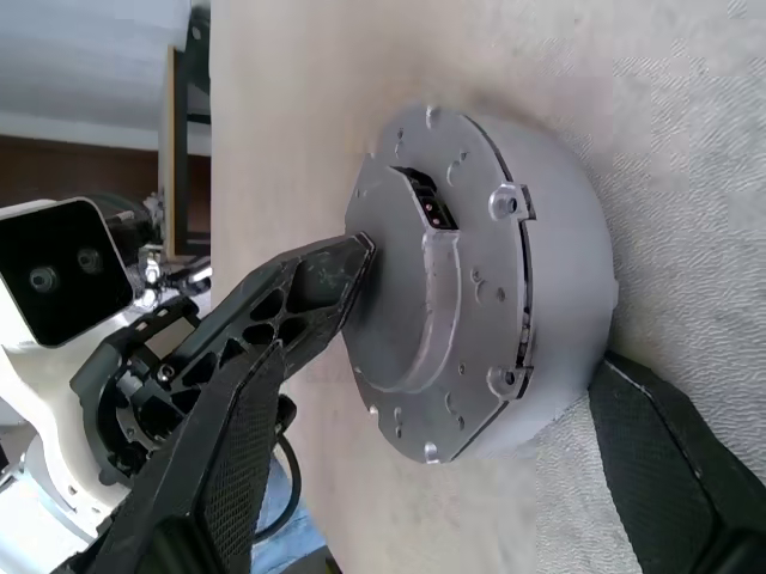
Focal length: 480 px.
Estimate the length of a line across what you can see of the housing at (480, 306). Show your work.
Physical size ≈ 6.7 cm
Opposite edges: (477, 453), (484, 116)
Size in the image = √((484 - 477)² + (453 - 116)²) = 337 px
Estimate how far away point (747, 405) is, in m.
0.08
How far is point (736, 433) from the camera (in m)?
0.08
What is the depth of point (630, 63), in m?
0.10
